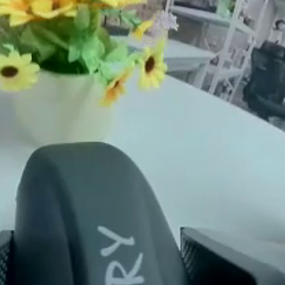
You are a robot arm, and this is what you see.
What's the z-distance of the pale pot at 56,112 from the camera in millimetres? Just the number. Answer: 179
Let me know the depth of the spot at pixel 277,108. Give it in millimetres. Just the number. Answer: 1968
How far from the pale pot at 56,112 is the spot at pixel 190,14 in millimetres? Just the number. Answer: 1712
